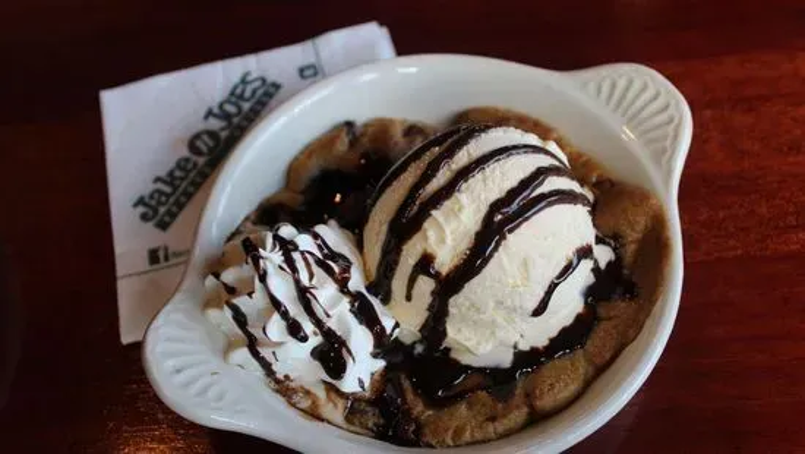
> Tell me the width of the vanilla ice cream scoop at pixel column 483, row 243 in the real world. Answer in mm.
I'd put it at 77mm.
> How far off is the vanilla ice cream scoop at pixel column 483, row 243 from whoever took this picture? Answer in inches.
Close to 16.3in.
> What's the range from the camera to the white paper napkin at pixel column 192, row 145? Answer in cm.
Somewhere near 51.2cm.
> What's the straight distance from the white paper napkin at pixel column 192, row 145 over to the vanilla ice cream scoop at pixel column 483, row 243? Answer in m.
That's roughly 0.151m.
